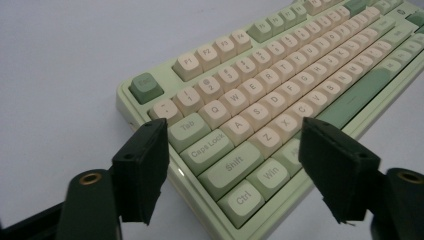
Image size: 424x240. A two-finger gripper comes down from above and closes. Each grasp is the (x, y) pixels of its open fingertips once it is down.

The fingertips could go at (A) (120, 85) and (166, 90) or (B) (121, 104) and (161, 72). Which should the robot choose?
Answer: B

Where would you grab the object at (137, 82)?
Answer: [[121, 102], [167, 75]]

